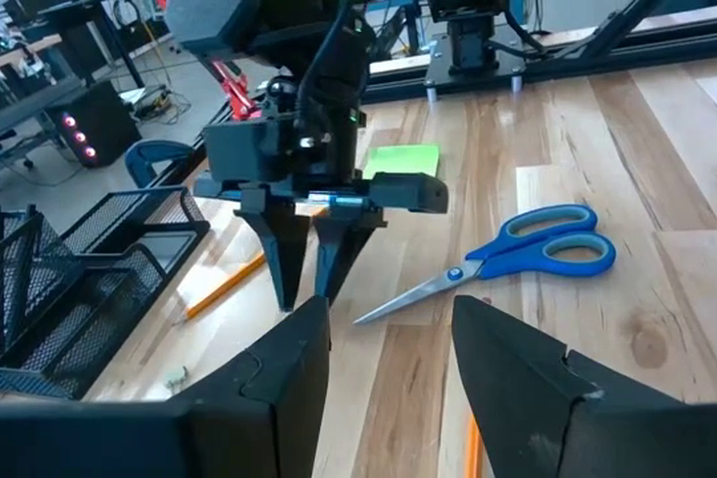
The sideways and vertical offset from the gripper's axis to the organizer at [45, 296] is 10.4 inches to the left and 4.1 inches down.
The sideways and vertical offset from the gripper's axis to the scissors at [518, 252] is 4.0 inches to the right and 2.2 inches down.
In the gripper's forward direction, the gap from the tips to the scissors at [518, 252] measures 7.4 inches.
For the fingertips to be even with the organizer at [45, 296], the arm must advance 8.3 inches.
